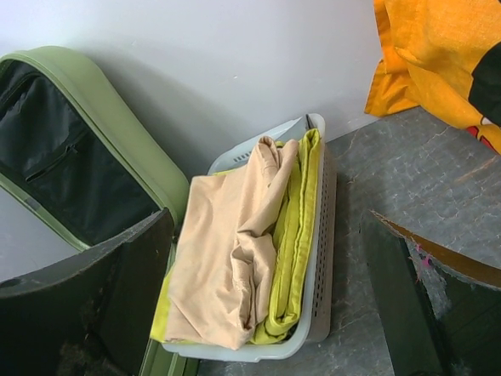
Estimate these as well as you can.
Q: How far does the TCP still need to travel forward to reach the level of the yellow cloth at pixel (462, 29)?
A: 193 mm
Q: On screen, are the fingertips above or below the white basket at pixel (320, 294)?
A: Above
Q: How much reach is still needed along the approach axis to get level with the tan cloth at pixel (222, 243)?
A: 140 mm
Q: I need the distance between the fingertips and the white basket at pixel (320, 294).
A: 287 mm
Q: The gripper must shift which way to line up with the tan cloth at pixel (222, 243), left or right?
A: Left
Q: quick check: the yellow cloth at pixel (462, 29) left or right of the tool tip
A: Right
